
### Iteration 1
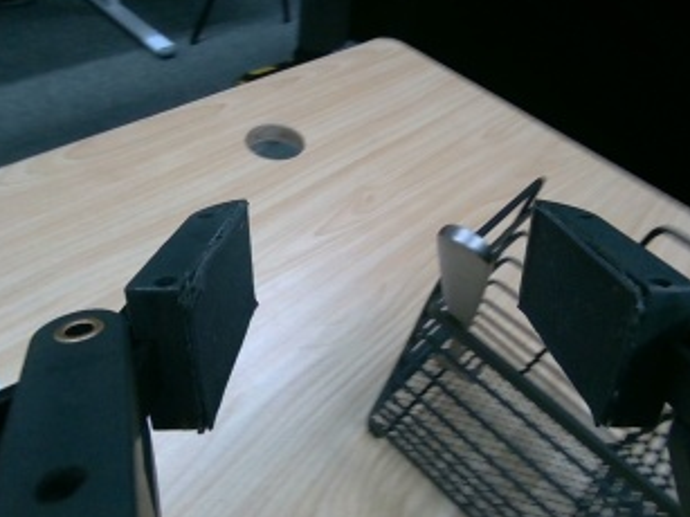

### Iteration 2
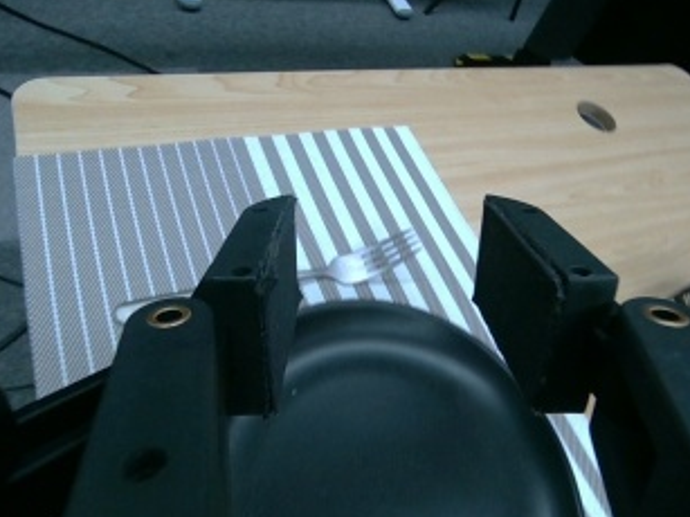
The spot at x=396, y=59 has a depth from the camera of 1.659 meters.
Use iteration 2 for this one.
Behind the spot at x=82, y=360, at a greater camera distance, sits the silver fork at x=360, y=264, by 0.078 meters.
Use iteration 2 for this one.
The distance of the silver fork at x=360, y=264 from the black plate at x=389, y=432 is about 0.116 meters.
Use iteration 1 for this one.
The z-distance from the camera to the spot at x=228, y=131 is 0.417 meters.
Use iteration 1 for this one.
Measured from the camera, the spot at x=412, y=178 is 0.414 meters away.
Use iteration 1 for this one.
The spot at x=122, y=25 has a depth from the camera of 1.727 meters.
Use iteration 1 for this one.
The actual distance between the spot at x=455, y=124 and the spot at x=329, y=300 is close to 0.254 meters.
